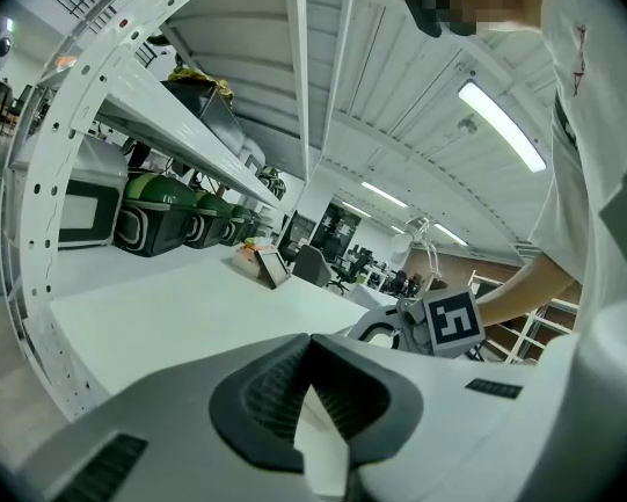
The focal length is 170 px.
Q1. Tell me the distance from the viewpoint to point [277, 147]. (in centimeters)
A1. Approx. 125.3 centimeters

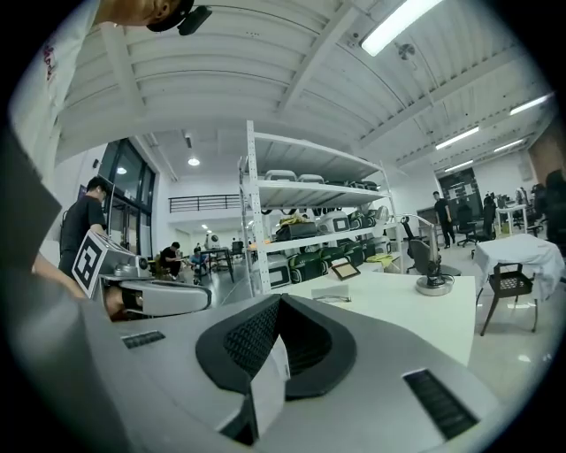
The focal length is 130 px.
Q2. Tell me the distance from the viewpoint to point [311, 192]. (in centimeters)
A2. Approx. 123.9 centimeters

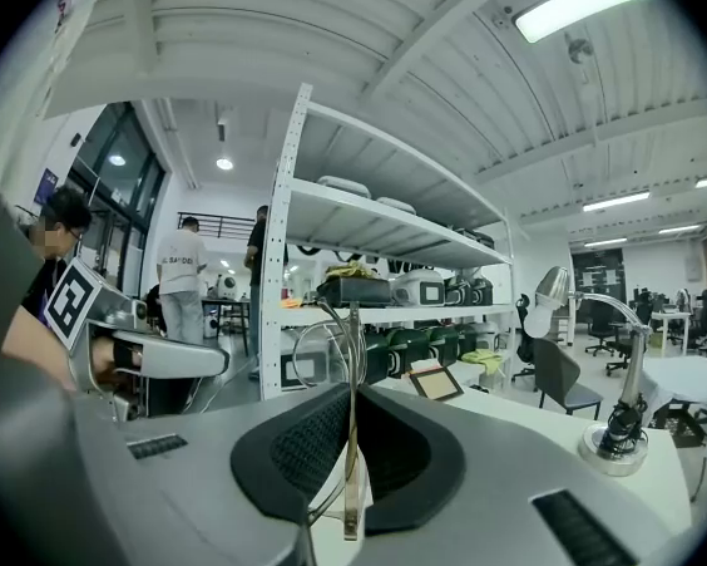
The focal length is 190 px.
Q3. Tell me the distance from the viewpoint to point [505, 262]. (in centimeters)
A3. Approx. 142.5 centimeters

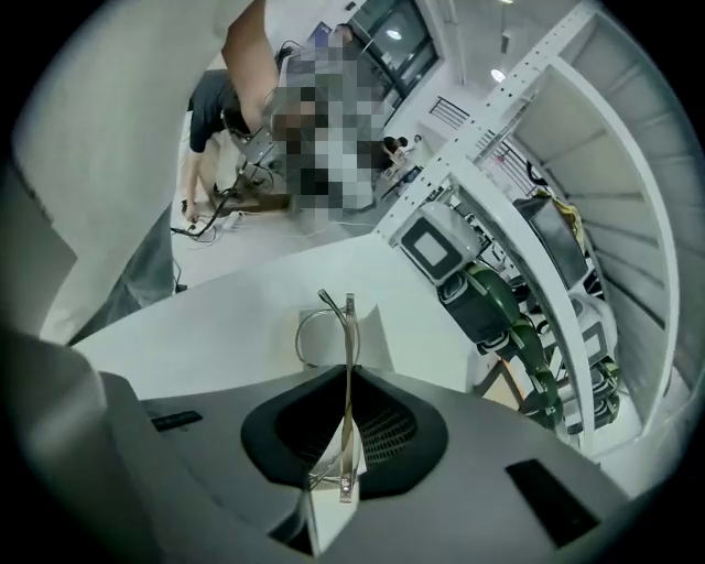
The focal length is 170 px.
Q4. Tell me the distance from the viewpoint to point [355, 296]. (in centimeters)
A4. Approx. 25.6 centimeters

